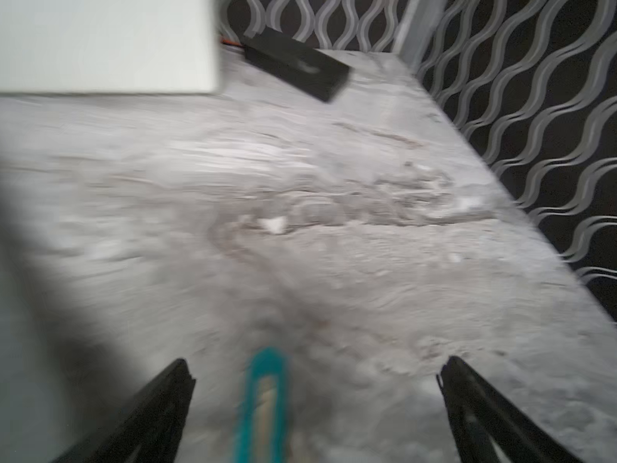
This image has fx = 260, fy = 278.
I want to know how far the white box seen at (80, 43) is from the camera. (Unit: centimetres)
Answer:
24.7
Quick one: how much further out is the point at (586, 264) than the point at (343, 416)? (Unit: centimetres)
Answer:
10.1
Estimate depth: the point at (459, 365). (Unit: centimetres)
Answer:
8.4
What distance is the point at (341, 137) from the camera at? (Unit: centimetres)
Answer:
33.6
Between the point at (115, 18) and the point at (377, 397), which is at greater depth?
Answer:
point at (115, 18)
